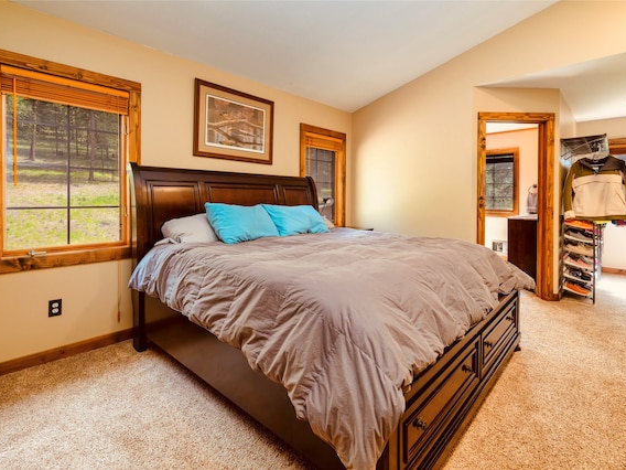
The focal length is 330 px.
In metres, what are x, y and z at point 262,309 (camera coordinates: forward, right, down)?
(1.32, -0.20, 0.29)

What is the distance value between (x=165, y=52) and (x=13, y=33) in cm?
98

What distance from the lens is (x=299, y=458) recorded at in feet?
4.77

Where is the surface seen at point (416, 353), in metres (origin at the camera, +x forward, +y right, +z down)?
(1.14, 0.36, 0.41)

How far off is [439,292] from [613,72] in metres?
3.34

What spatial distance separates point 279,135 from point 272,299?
286 cm

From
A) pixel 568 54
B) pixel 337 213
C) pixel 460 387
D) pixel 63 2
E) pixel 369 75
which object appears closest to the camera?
pixel 460 387

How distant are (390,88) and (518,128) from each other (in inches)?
106

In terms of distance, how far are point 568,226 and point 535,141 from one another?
219 cm

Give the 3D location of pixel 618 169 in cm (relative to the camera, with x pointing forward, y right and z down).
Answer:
(345, 325, -69)

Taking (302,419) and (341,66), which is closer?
(302,419)

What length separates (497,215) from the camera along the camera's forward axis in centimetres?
582

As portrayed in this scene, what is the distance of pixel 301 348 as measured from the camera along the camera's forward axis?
1.12m

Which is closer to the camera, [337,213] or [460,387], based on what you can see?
[460,387]

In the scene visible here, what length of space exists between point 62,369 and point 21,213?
108 cm

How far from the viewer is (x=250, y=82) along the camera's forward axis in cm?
346

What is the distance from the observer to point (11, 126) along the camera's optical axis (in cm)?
222

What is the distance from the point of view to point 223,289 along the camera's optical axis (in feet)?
5.07

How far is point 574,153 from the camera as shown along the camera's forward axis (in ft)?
12.3

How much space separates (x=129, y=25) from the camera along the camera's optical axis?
96.7 inches

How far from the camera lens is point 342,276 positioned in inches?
52.3

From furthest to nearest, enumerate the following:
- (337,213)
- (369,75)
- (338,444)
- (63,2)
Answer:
(337,213) → (369,75) → (63,2) → (338,444)

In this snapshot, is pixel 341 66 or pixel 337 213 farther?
pixel 337 213
